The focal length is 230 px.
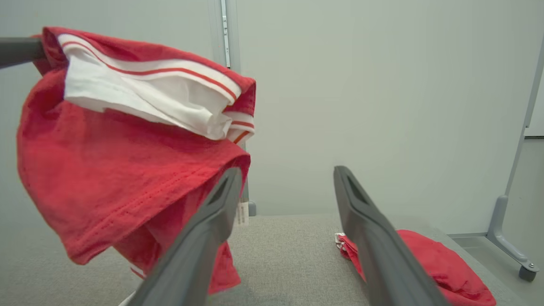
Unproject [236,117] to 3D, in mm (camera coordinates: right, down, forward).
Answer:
(-34, -34, 222)

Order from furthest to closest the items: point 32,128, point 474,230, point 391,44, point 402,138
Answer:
point 474,230, point 402,138, point 391,44, point 32,128

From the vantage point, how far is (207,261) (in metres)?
0.07

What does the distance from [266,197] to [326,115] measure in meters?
0.36

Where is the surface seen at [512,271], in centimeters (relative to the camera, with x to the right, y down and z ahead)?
(83.9, 41.4, 73.8)

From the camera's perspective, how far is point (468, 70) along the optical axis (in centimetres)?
71.0

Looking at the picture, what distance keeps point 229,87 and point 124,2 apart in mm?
727

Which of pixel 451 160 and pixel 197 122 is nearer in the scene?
pixel 197 122

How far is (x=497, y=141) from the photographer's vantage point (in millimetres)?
767

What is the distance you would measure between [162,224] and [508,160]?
1.12m

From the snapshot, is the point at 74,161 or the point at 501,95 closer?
the point at 74,161

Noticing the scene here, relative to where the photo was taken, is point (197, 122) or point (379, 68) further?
point (379, 68)

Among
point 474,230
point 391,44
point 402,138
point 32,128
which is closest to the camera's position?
point 32,128

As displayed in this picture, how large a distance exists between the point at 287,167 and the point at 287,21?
45.9 cm

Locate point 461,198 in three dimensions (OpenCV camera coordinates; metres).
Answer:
(0.707, 0.171, 0.826)

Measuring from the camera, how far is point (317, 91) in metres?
0.74

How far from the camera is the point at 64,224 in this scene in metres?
0.15

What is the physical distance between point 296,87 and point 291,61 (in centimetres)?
7.9

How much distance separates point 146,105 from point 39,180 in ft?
0.29

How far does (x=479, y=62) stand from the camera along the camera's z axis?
0.70m

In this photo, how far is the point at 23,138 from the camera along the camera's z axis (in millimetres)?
164

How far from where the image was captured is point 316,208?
841 millimetres

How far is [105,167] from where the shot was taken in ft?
0.57
